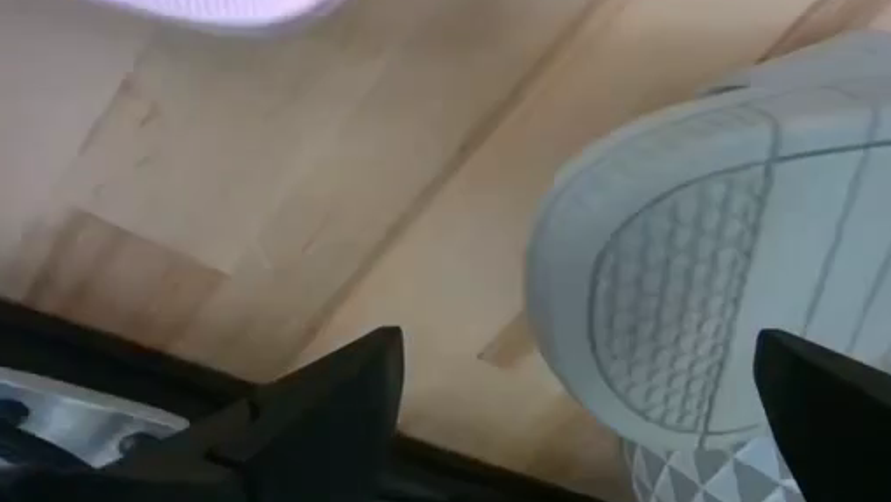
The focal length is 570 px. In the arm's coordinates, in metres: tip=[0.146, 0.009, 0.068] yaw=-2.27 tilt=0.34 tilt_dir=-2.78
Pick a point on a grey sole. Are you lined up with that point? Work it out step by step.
Grey sole: pixel (790, 265)
Where the gripper would land: (567, 324)
Offset right in the picture ~ 0.054 m
Offset up in the picture ~ 0.005 m
Picture right, in the arm's axes = (cos(yaw), sin(yaw)) = (cos(-2.27), sin(-2.27)) = (-0.644, -0.765)
Picture up, in the arm's axes = (-sin(yaw), cos(yaw)) = (0.765, -0.644)
Move = offset right * picture right + offset up * picture up = 0.054 * (-0.644, -0.765) + 0.005 * (0.765, -0.644) = (-0.031, -0.045) m
Target = tip + move = (0.146, 0.009) + (-0.031, -0.045) = (0.115, -0.036) m
Distance to move = sqrt((-0.031)**2 + (-0.045)**2) = 0.055 m
Lined up (within 0.02 m)? 0.055 >= 0.02, so no
